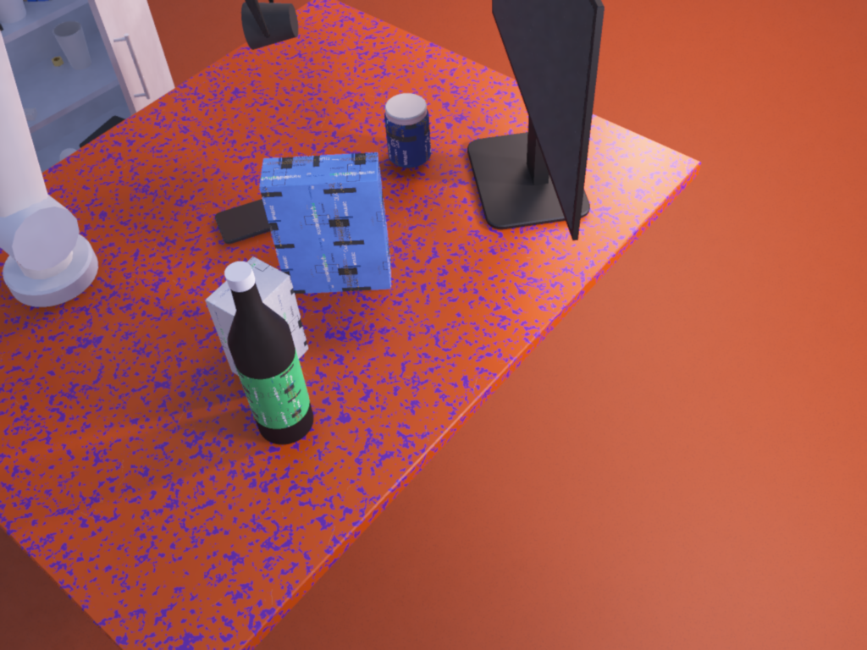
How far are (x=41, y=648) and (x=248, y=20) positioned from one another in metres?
1.205

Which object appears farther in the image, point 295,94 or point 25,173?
point 295,94

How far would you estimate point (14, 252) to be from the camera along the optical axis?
126.3cm

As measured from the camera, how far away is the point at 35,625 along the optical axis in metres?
1.708

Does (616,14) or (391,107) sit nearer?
(391,107)

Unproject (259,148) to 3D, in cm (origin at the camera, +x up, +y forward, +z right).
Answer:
(31.1, 158.1, -30.7)

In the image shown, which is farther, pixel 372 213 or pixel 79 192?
pixel 79 192

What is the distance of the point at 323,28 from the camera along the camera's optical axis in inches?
71.18

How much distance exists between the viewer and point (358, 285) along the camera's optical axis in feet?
4.429

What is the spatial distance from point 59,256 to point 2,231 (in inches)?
3.49

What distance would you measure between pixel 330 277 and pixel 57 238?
0.399 m

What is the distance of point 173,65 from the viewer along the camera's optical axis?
284.0 centimetres

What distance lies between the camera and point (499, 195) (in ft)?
4.797

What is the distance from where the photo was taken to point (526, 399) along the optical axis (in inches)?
78.04

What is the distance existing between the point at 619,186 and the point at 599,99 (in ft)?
4.095

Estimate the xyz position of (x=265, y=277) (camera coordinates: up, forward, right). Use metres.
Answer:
(0.062, 1.171, -0.220)

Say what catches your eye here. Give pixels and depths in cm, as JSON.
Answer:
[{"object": "cup", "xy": [274, 22], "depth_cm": 145.8}, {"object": "box", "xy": [328, 221], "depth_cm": 124.4}]

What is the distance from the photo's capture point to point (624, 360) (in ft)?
6.682
